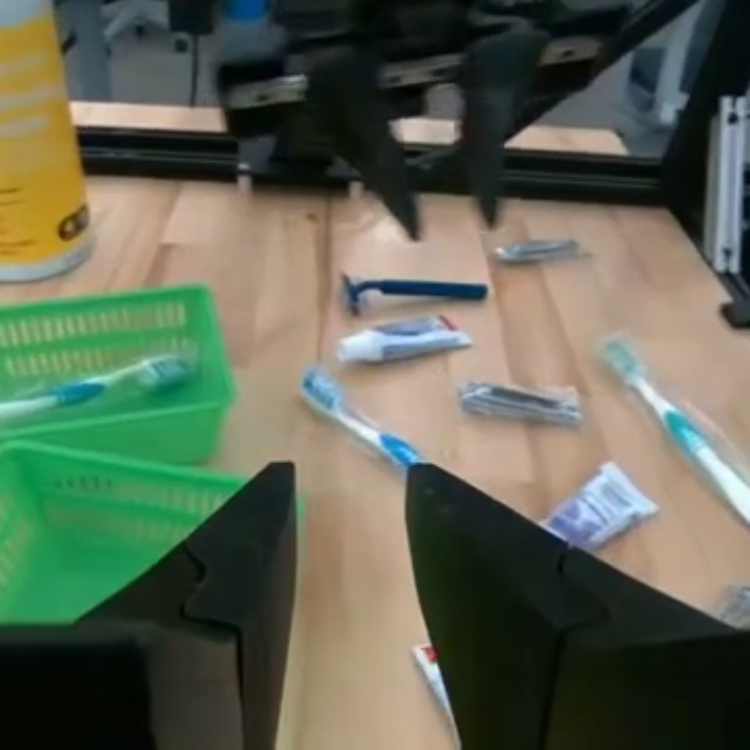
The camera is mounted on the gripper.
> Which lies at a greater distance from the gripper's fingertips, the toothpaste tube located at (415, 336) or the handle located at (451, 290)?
handle
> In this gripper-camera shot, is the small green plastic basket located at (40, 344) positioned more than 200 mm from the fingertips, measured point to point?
Yes
